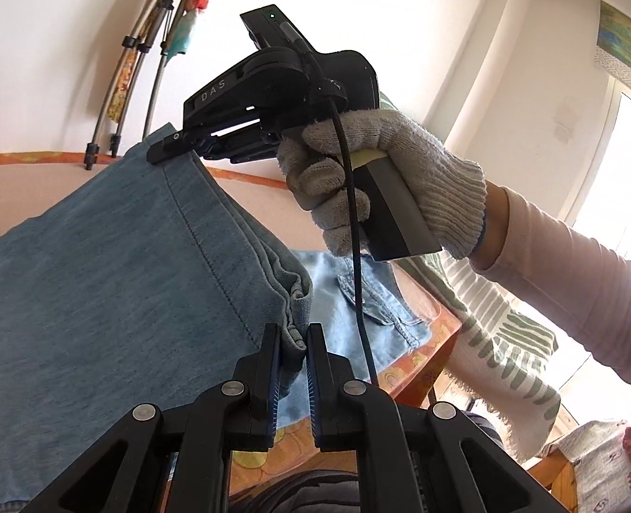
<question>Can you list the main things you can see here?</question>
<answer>Blue denim fabric, black gripper jaws, a gloved hand holding a black gripper device with a cable, a table with a peach and orange cover, tripod-like legs, and a green and white patterned cloth.</answer>
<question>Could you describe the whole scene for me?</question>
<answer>A person wearing a grey knit glove and a pink sleeve holds a black gripper device that is pinching a piece of blue denim, while another pair of black jaws reaches in from the bottom of the view. More light blue denim lies on a surface with a peach and orange cover. Behind it are pale walls, tripod-like legs, a green and white patterned cloth and a bright window or door on the right.</answer>
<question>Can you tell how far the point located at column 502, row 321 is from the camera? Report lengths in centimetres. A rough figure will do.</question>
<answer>97 centimeters</answer>
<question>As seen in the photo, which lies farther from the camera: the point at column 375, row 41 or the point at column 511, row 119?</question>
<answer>the point at column 511, row 119</answer>
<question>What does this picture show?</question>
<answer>It shows blue denim fabric being handled with two black grippers, one of them held in a gloved hand, over a peach and orange covered surface in a bright room.</answer>
